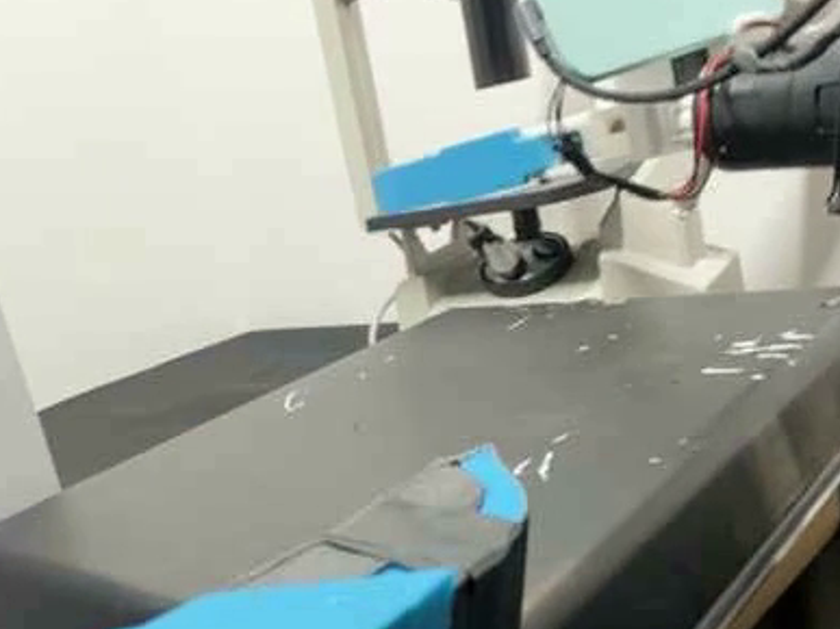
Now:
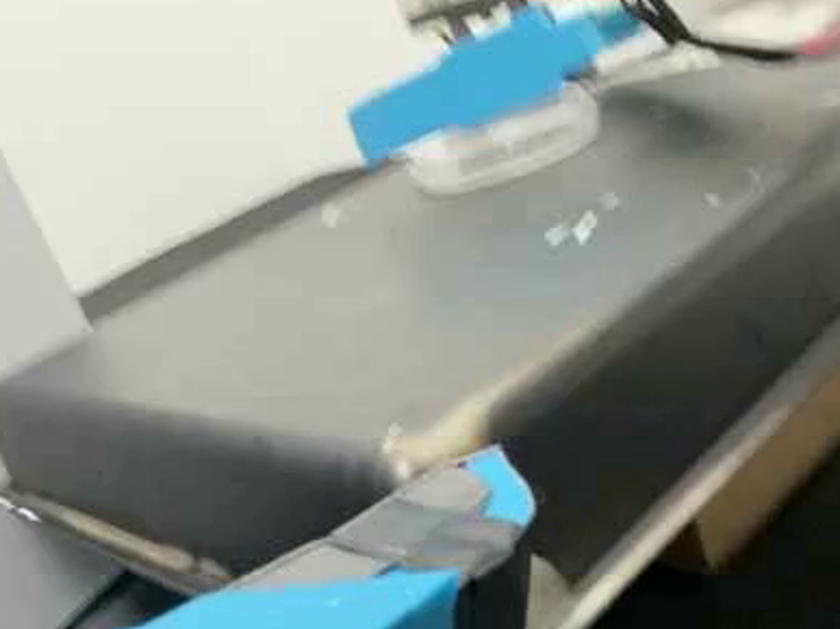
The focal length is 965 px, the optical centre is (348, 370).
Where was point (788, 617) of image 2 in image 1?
out of view
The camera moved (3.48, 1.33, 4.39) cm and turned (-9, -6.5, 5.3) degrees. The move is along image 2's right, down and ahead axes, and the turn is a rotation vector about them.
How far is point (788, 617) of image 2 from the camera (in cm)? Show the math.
Match in image 1: out of view, so can't triangulate
Depth by eye ~ 27.9 cm
